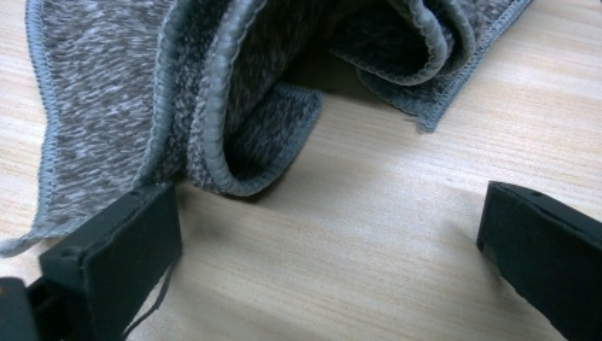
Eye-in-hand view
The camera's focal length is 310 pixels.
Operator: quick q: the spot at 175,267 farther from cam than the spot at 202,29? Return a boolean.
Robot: true
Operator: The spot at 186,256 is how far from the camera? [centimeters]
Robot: 9.7 cm
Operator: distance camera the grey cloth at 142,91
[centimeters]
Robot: 10.5 cm
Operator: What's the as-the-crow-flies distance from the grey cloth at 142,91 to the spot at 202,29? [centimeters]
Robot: 4.5 cm
